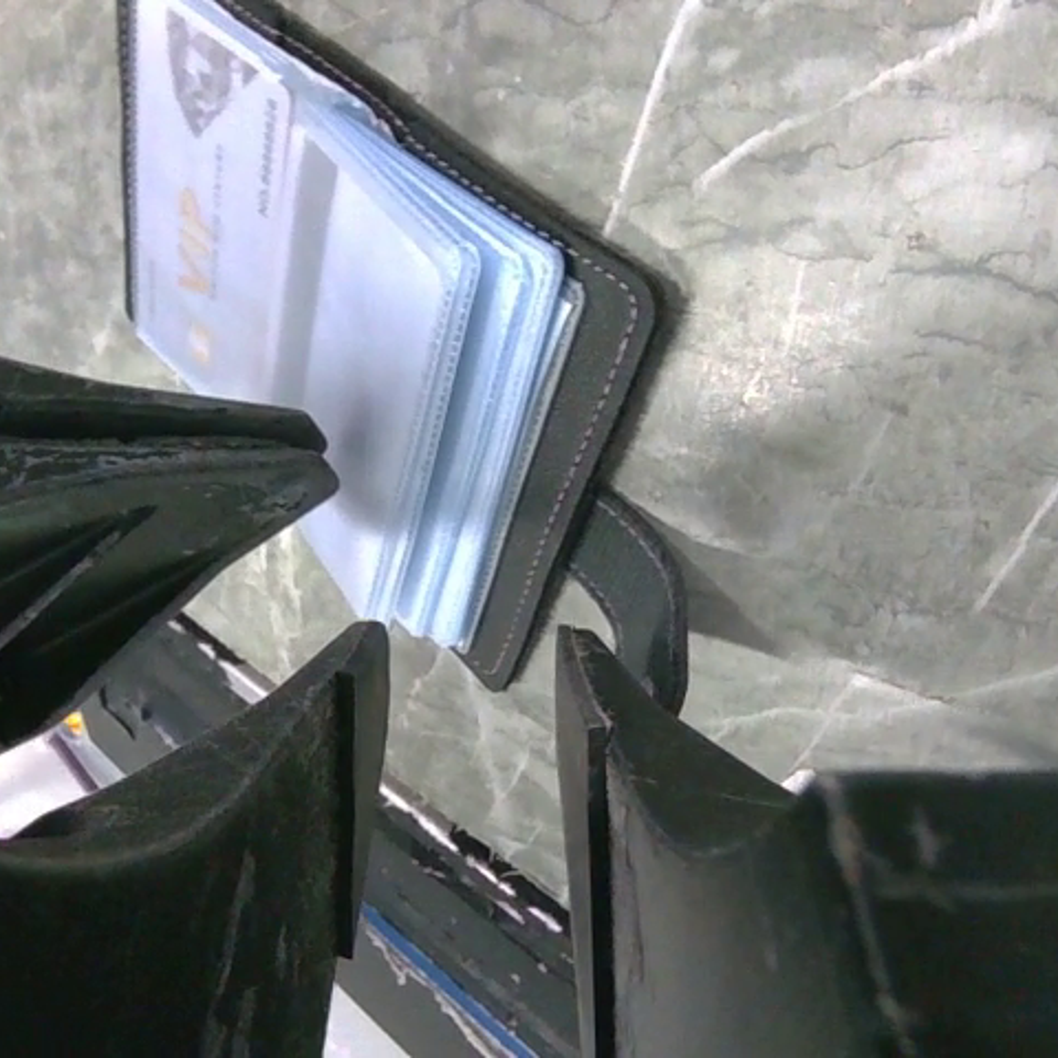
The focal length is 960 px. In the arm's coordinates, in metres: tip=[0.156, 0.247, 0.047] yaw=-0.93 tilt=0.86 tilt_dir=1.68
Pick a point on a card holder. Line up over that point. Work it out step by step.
Card holder: pixel (578, 534)
Going straight down, the gripper lands at: (622, 562)
Offset right in the image ≈ -0.011 m
Offset up in the image ≈ 0.002 m
Image right, in the arm's axes = (cos(yaw), sin(yaw)) = (cos(-0.93), sin(-0.93)) = (0.598, -0.802)
Image up, in the arm's axes = (-sin(yaw), cos(yaw)) = (0.802, 0.598)
Move = offset right × image right + offset up × image up = -0.011 × (0.598, -0.802) + 0.002 × (0.802, 0.598) = (-0.005, 0.010) m
Target = tip + move = (0.156, 0.247) + (-0.005, 0.010) = (0.151, 0.257) m
Length of the move = √((-0.005)² + 0.010²) = 0.011 m
Lined up before moving (within 0.02 m)? 0.011 < 0.02, so yes
